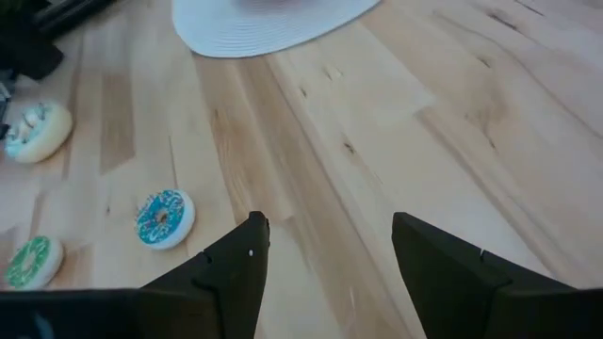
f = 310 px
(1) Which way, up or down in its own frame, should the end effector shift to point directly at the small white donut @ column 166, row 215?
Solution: Move down.
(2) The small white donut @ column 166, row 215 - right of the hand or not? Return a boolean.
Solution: false
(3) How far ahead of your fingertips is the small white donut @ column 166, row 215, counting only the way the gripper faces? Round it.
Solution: I'd say 11 cm.
